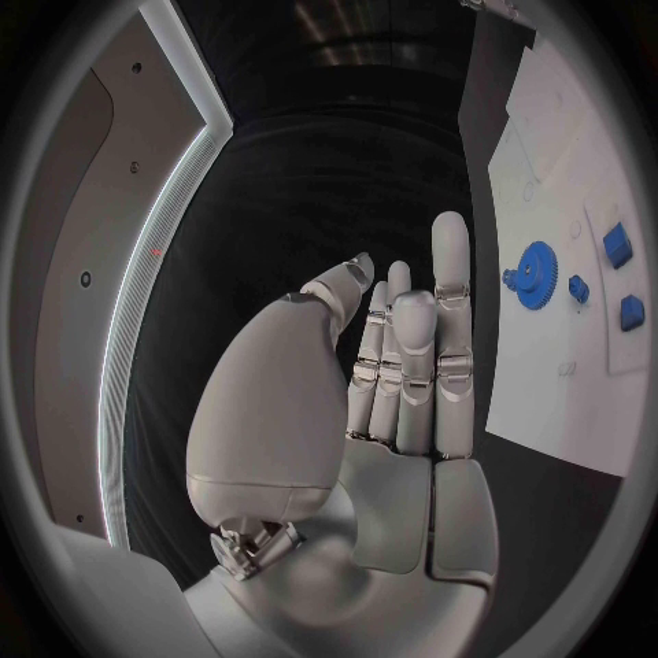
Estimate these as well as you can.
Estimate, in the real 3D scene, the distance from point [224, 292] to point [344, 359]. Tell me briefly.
56.6cm or so.
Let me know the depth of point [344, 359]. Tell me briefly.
Roughly 56.6cm from the viewpoint.
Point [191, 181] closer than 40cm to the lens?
no
